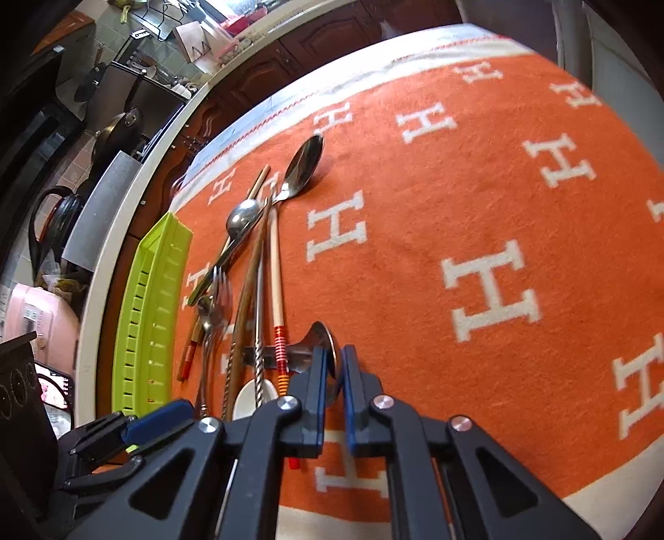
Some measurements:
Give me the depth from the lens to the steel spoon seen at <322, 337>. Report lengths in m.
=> 0.133 m.
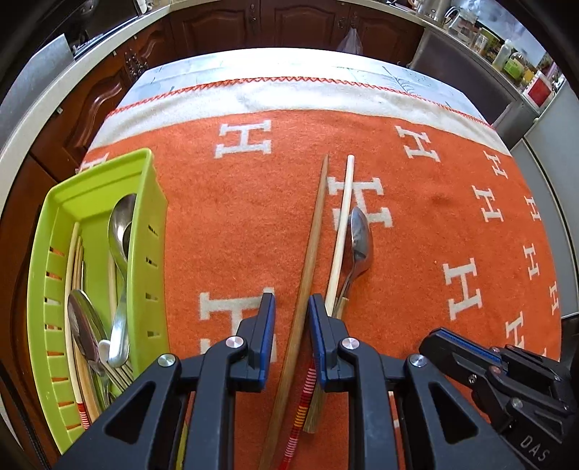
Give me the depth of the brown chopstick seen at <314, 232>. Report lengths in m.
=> 0.143 m.
